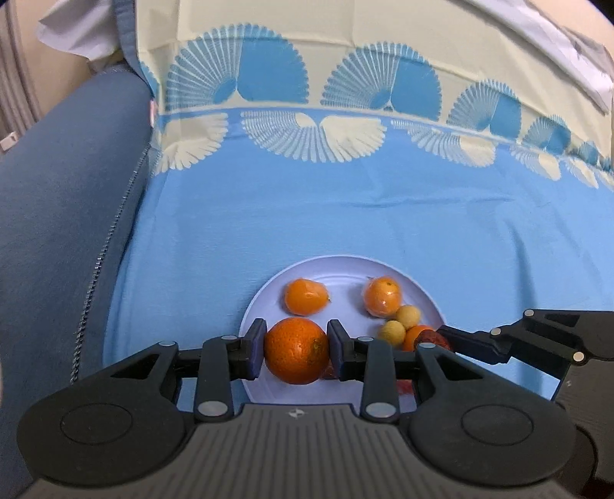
Tell me the distance from the camera to the bedsheet near 345,223. [inches] approx. 14.2 inches
Can you tell me whether the point at 339,154 or the point at 240,323 is closer to the camera? the point at 240,323
How far does the camera sit from the point at 455,282? [inches] approx. 12.2 inches
Camera-to-point at 362,177 range? [inches] approx. 16.5 inches
Checking: how far is the bedsheet near 345,223 from the point at 240,323? [inches] approx. 7.3 inches
Give me the direct distance from the point at 478,110 to the point at 348,176. [inches] approx. 17.4 inches
Is the point at 478,110 nearer the camera than the point at 348,176 is? Yes or no? no
Guess how far the point at 494,174 is from the lens. [inches] approx. 18.2 inches
